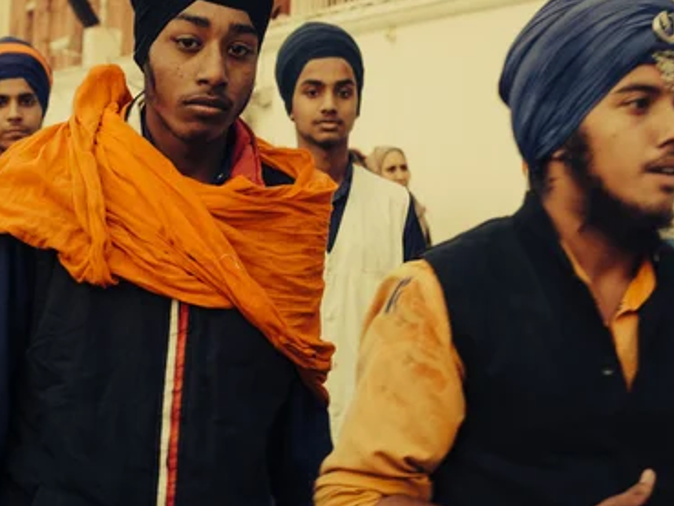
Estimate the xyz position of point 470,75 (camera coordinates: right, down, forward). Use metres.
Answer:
(1.20, -1.59, 15.81)

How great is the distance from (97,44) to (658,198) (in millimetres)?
31947

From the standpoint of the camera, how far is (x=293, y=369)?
11.6ft

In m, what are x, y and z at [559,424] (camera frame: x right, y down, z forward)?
(0.30, 0.23, 2.42)

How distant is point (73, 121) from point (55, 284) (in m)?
0.37

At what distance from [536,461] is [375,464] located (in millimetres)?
224

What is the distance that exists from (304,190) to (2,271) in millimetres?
675

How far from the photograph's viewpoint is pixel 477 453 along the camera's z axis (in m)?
2.47

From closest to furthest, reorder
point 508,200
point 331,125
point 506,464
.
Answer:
point 506,464
point 331,125
point 508,200

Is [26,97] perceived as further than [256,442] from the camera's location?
Yes

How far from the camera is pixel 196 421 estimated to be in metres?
3.28

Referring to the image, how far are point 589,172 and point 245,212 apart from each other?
3.72 ft

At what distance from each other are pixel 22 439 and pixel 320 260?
74 cm

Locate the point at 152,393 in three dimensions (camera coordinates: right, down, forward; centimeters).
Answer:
(-34, 26, 325)

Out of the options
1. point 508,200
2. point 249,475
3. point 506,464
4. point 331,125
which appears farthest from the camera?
point 508,200

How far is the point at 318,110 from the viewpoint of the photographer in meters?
5.66

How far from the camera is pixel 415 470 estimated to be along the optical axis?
247 cm

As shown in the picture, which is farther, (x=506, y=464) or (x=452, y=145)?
(x=452, y=145)

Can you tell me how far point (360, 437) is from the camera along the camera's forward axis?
2.50 m

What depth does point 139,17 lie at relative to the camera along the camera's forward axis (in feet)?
11.9

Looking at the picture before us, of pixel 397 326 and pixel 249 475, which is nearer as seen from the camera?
pixel 397 326

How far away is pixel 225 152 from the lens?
12.0 feet

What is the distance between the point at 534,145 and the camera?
257 cm
